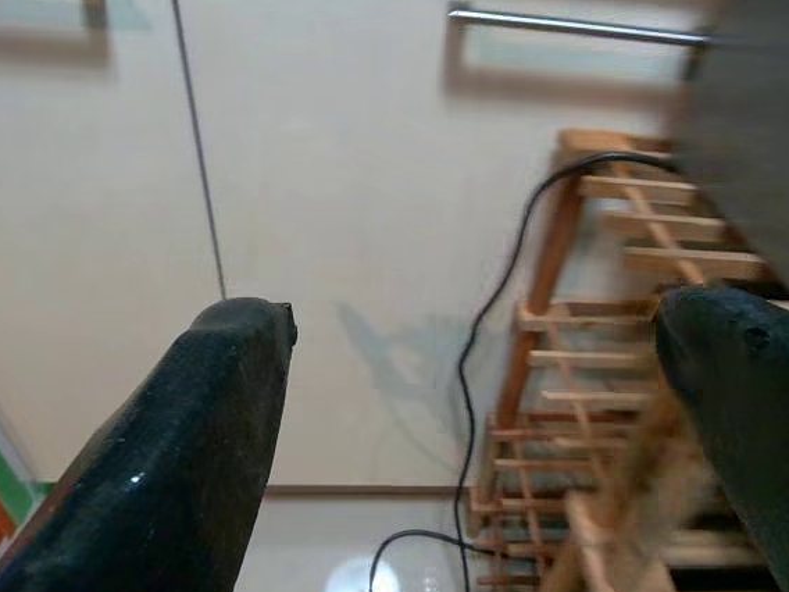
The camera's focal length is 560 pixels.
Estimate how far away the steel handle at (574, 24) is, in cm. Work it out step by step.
Real size ≈ 17.5 cm
Edge pixels: (449, 11), (709, 38)
Size in the image = sqrt((709 - 449)^2 + (38 - 11)^2) = 261 px
Depth = focal length * real size / size in the image = 560 * 17.5 / 261 = 37.5 cm
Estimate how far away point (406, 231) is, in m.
0.514
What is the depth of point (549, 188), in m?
0.478
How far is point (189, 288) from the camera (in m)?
0.548
